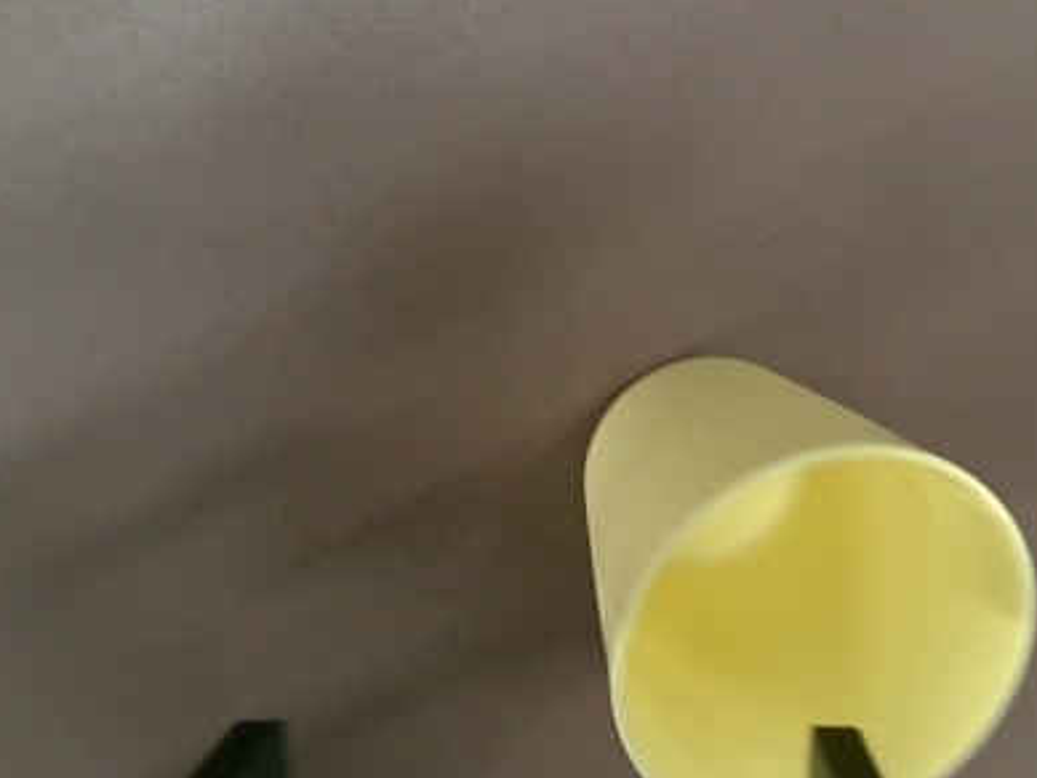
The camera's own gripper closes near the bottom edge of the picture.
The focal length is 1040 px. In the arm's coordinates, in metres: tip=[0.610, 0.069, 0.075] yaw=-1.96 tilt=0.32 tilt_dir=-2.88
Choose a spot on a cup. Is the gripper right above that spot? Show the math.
Cup: pixel (809, 624)
Going straight down, the gripper lands at: (496, 501)
Offset right in the picture: about 0.066 m
Offset up in the picture: about -0.022 m
Picture right, in the arm's axes = (cos(yaw), sin(yaw)) = (cos(-1.96), sin(-1.96)) = (-0.379, -0.925)
Picture up, in the arm's axes = (-sin(yaw), cos(yaw)) = (0.925, -0.379)
Move = offset right * picture right + offset up * picture up = 0.066 * (-0.379, -0.925) + (-0.022) * (0.925, -0.379) = (-0.045, -0.053) m
Goal = tip + move = (0.610, 0.069) + (-0.045, -0.053) = (0.565, 0.016) m
Length of the move = sqrt((-0.045)^2 + (-0.053)^2) = 0.070 m
Lined up (within 0.02 m)? 0.070 >= 0.02, so no
